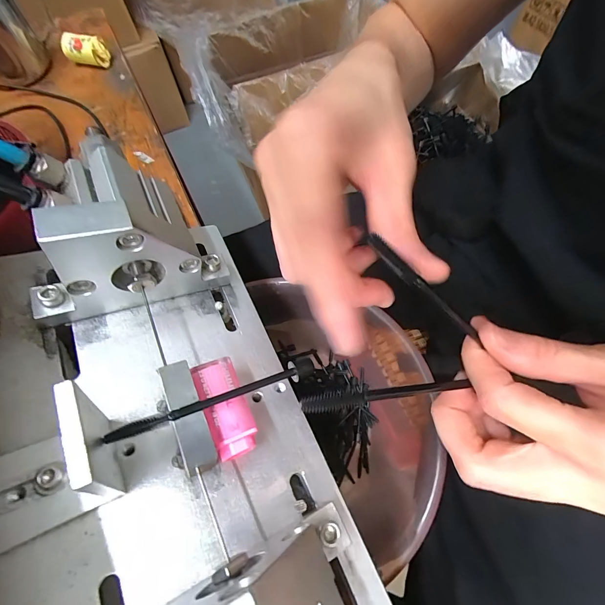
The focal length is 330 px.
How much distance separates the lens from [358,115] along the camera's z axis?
125 millimetres

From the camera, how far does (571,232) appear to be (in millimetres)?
213

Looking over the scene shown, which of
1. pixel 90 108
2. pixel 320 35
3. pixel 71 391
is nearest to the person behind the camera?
pixel 71 391

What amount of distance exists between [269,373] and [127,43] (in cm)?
139.6

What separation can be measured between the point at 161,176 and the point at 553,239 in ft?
1.033

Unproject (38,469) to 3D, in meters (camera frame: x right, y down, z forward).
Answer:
(-0.116, 0.074, 0.145)

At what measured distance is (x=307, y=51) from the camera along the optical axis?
3.291 feet

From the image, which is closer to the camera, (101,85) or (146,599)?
(146,599)

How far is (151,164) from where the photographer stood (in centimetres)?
30.0

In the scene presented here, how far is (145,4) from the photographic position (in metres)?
1.075

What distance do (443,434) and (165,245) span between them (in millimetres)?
161

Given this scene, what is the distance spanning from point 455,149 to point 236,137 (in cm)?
54.9

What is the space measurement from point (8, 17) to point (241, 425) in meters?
0.437

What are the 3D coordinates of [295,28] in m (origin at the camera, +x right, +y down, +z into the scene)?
(-0.019, -0.751, 0.901)

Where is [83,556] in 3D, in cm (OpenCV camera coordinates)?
(-9.3, 10.8, 13.9)

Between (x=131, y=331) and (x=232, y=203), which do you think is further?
(x=232, y=203)

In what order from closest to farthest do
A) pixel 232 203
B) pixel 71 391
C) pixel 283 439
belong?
1. pixel 71 391
2. pixel 283 439
3. pixel 232 203

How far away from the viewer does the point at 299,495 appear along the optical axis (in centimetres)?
17.3

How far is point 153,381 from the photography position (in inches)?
7.17

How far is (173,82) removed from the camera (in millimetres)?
1283

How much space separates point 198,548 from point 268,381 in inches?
3.14

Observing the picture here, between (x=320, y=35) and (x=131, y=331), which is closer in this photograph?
(x=131, y=331)

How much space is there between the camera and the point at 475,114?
866 millimetres
